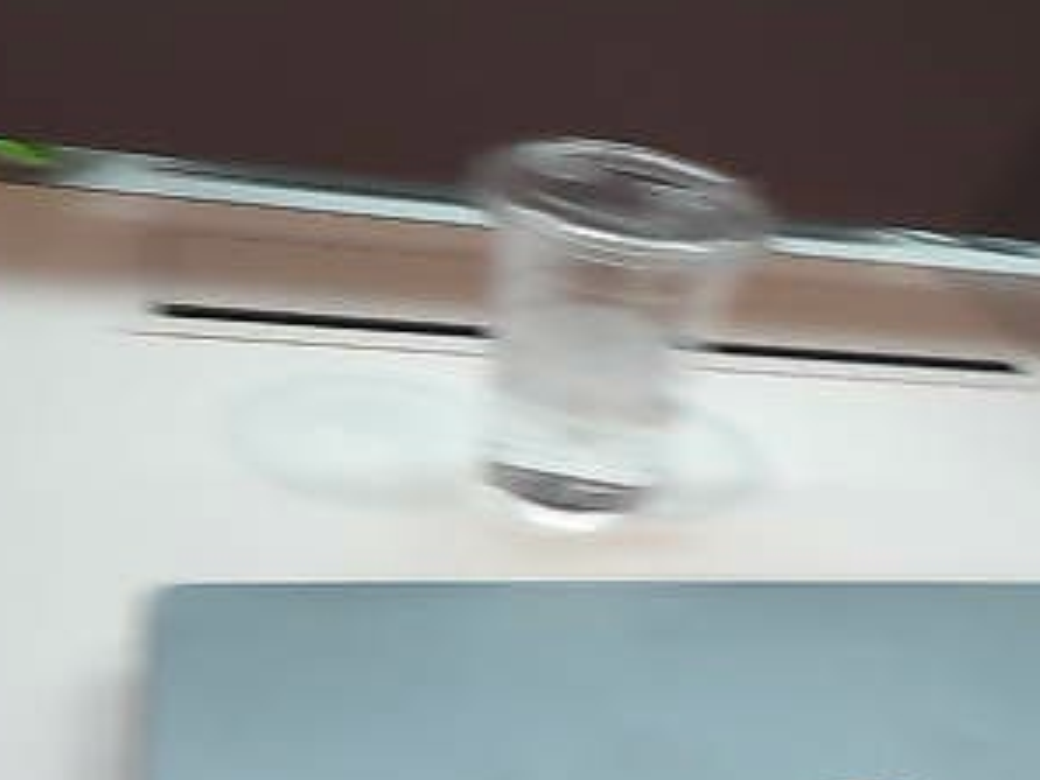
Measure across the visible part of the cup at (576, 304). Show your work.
True size ≈ 11.9 cm
Edges: (500, 489), (641, 150)
Size in the image = √((641 - 500)² + (489 - 150)²) = 367 px
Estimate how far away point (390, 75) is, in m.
0.70
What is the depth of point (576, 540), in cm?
50.5
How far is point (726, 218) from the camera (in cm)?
48.3
